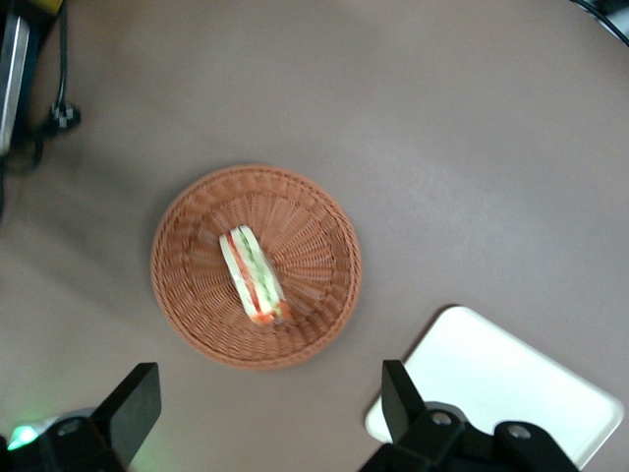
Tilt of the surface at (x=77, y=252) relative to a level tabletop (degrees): 0°
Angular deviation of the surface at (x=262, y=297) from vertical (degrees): 50°
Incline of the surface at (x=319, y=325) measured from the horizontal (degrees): 53°
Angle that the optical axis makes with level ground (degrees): 81°
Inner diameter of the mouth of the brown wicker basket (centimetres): 27.7 cm
